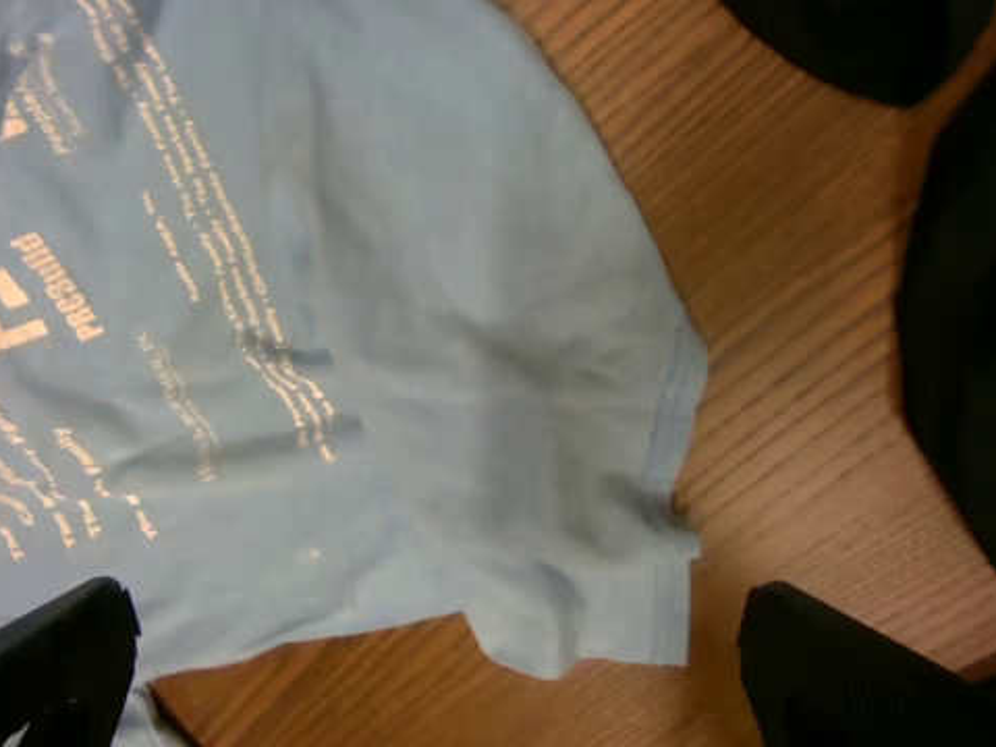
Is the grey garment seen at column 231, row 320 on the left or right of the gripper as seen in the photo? left
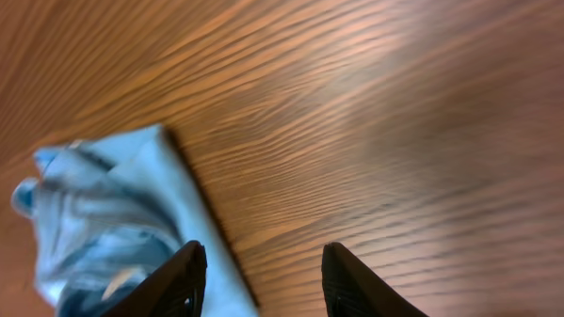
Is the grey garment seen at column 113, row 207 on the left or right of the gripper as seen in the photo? left
